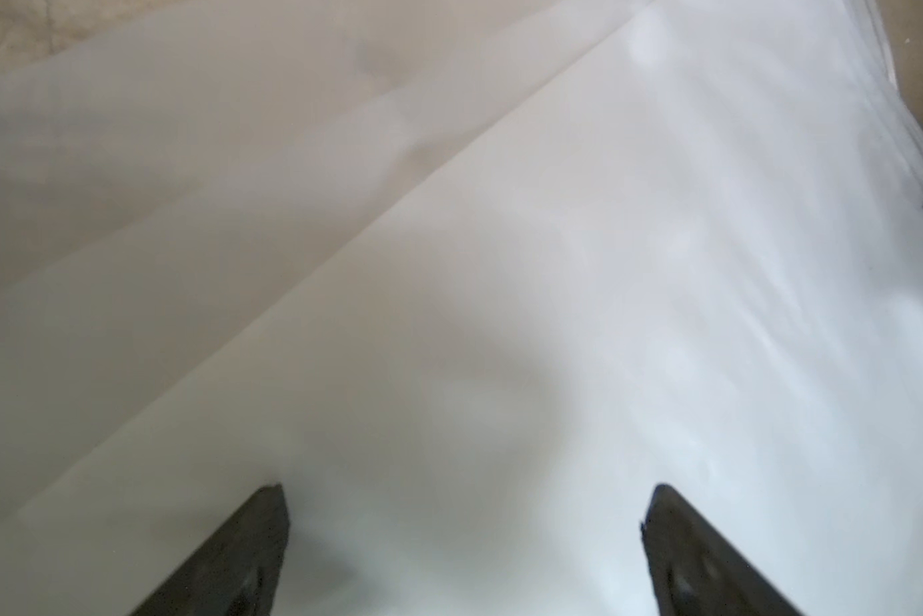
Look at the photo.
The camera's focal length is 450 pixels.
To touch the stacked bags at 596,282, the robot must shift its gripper 1.4 inches to the right, 1.0 inches up and 2.0 inches forward.
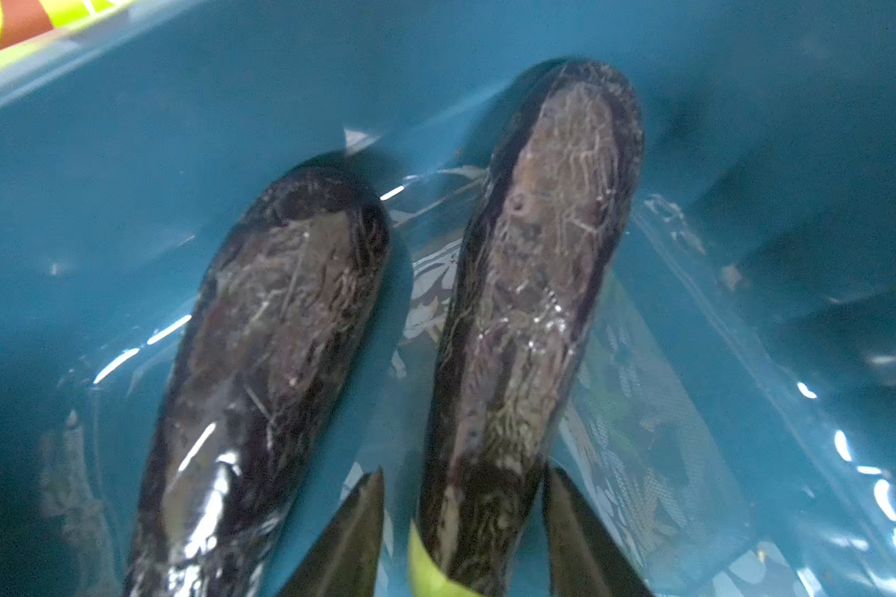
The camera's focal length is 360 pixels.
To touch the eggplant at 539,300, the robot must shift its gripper 0.7 inches to the right, 1.8 inches up and 0.5 inches forward.
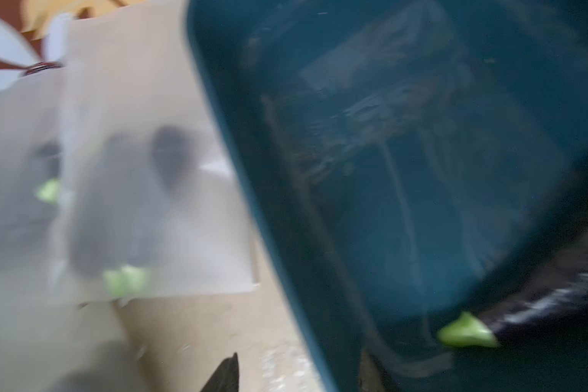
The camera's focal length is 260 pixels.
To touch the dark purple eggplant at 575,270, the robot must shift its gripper 6.0 inches to the right, 0.1 inches up and 2.2 inches forward.
